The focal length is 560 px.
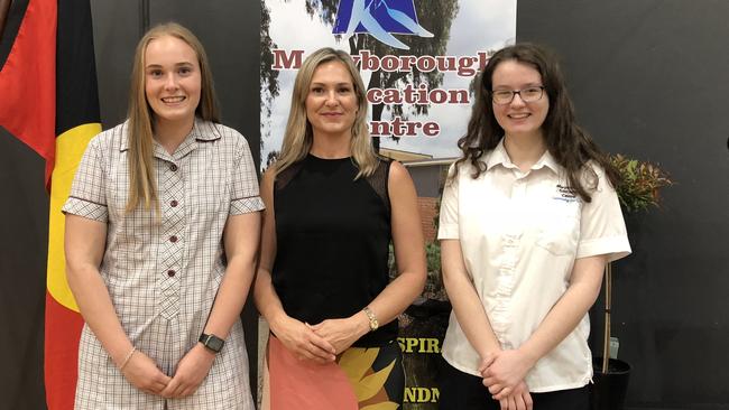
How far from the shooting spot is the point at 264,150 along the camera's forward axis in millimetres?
2740

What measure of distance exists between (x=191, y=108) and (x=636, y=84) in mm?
2295

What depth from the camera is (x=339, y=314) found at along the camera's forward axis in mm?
1756

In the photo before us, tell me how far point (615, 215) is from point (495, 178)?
0.36 metres

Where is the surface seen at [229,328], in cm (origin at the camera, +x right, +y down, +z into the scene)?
(-39, 36, 164)

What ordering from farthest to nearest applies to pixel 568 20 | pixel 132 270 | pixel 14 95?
pixel 568 20
pixel 14 95
pixel 132 270

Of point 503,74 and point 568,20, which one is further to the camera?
point 568,20

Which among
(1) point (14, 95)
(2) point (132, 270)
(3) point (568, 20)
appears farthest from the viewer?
(3) point (568, 20)

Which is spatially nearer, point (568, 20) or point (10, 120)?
point (10, 120)

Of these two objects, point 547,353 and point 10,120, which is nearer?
point 547,353

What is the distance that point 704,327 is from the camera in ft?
9.71

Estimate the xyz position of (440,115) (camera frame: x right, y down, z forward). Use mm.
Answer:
(359, -423, 2674)

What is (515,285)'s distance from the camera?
5.41ft

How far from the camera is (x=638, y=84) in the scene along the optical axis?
2.89 meters

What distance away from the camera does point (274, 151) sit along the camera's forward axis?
2.74 m

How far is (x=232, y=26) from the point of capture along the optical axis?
296 centimetres

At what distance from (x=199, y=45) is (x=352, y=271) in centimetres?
84

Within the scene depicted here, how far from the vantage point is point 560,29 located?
2.89 metres

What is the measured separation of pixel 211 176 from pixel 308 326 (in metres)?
0.54

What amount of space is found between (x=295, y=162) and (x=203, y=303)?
531 mm

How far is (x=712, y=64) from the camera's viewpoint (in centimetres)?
285

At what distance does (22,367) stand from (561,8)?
3.45 meters

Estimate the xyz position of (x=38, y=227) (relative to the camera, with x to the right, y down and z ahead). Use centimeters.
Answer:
(-175, 12, 303)
